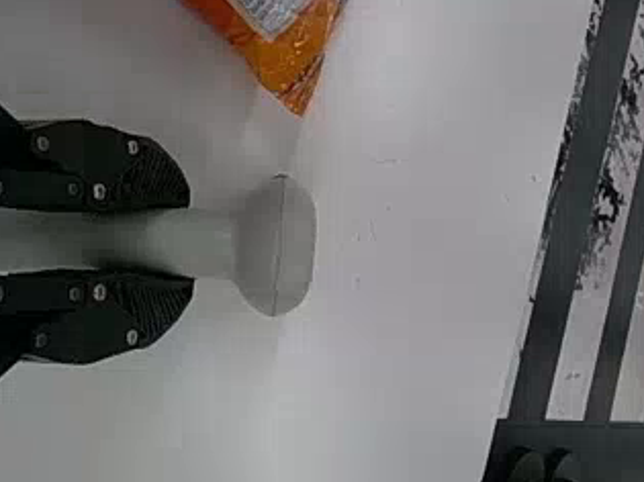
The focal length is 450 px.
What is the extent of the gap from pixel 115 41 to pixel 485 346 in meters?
0.368

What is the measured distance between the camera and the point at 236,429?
26.6cm

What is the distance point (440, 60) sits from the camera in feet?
1.102

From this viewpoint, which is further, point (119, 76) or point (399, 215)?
point (399, 215)

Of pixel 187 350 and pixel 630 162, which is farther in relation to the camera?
pixel 630 162

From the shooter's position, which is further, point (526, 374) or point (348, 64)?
point (526, 374)

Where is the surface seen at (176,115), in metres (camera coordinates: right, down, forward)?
(-0.075, -0.065, 0.228)

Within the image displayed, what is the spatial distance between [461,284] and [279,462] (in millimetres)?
201

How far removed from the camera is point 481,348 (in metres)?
0.400

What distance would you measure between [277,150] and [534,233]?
0.962 feet

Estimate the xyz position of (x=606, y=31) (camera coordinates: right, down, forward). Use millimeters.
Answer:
(1306, -964, 2005)

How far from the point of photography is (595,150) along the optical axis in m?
2.055

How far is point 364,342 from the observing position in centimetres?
31.9

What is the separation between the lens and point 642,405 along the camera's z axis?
8.898 ft

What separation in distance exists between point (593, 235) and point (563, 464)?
112.3 cm

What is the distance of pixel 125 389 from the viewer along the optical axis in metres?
0.228

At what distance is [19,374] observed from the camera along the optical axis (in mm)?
199

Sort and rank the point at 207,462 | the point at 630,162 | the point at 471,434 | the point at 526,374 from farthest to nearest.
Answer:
the point at 630,162
the point at 526,374
the point at 471,434
the point at 207,462

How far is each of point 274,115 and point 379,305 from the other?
0.153 meters

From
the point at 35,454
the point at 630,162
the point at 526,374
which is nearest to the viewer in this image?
the point at 35,454

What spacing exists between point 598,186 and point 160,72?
7.708ft

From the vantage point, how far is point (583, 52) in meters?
1.888

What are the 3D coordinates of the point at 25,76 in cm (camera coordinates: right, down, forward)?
(-12.7, -7.1, 18.9)
